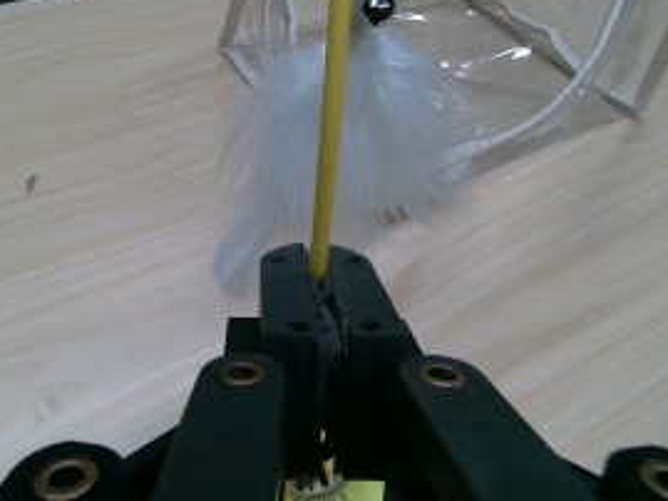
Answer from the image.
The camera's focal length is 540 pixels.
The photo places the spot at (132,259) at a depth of 29.5 centimeters.
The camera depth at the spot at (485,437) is 6.3 centimeters.
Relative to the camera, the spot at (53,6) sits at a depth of 43.5 centimeters.
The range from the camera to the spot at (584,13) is 53.1 centimeters.
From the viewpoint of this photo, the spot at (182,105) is 37.8 centimeters away.
